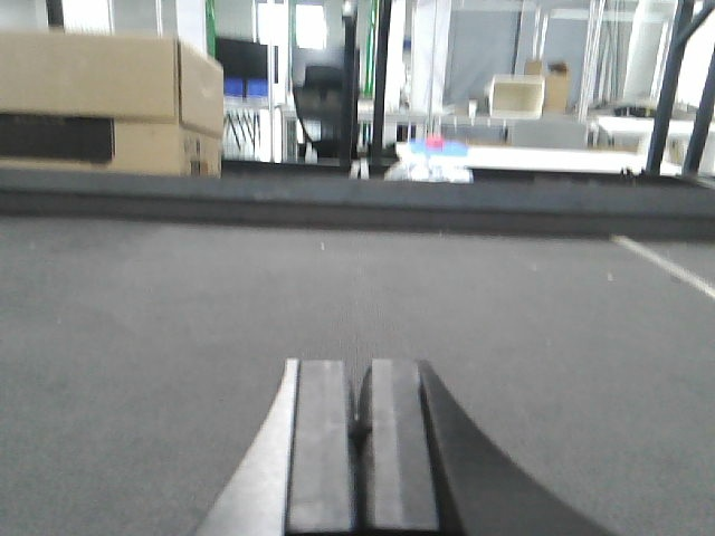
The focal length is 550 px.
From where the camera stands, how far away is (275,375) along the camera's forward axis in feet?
1.503

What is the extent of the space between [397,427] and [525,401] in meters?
0.375

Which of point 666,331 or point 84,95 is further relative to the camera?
point 84,95

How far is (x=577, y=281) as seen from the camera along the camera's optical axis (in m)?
0.713

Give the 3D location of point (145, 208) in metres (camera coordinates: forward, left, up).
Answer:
(0.928, 0.352, 0.070)

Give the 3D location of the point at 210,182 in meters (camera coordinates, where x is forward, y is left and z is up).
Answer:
(0.913, 0.241, 0.111)

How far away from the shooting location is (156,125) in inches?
38.44

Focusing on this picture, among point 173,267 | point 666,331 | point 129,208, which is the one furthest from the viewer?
point 129,208

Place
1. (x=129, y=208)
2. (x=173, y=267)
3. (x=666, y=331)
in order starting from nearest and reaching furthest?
1. (x=666, y=331)
2. (x=173, y=267)
3. (x=129, y=208)

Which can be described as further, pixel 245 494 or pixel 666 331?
pixel 666 331

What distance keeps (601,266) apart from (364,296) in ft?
1.183

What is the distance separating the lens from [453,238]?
874 mm

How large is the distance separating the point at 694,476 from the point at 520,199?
24.93 inches

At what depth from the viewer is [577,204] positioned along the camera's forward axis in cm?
94.3

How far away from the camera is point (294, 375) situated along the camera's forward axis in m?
0.106

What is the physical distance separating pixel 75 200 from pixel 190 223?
0.207 metres

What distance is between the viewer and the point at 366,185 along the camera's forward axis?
3.039 feet

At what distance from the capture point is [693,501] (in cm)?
32.8

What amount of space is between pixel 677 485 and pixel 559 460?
0.069 metres

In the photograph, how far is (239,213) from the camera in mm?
929

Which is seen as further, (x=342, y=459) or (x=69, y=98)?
(x=69, y=98)

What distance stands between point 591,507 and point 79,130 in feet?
3.179

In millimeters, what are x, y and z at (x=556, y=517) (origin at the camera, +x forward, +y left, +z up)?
(70, -25, -34)
